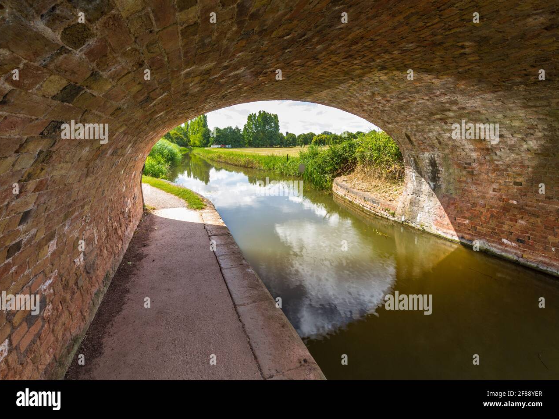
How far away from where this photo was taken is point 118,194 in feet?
16.5

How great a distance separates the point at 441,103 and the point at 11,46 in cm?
624

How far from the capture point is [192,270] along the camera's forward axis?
4.73m

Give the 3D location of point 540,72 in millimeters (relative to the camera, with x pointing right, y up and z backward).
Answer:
(3560, 1865, -3811)

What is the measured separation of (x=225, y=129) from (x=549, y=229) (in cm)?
7400

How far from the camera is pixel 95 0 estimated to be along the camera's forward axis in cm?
105

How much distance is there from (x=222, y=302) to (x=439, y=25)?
415 cm

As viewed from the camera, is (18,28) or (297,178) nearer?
(18,28)

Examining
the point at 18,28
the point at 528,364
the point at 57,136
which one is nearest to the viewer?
the point at 18,28

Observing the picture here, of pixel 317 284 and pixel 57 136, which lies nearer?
pixel 57 136

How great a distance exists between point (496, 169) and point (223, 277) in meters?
6.27

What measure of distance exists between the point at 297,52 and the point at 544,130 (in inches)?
189

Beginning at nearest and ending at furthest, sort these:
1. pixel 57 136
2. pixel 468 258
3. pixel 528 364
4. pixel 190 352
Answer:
1. pixel 57 136
2. pixel 190 352
3. pixel 528 364
4. pixel 468 258

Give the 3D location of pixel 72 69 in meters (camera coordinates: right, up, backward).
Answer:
(-0.98, 0.67, -1.33)

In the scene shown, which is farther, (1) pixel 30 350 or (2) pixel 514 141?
(2) pixel 514 141

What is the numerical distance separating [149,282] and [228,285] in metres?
1.25

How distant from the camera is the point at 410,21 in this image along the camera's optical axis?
280 centimetres

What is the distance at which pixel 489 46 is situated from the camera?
11.0 ft

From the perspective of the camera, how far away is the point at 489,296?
5099 millimetres

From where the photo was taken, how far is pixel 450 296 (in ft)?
16.6

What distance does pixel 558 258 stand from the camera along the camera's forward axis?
551 centimetres

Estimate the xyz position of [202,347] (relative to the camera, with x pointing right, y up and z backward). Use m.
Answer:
(-0.83, -1.48, -2.99)

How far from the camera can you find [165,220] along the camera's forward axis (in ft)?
24.9
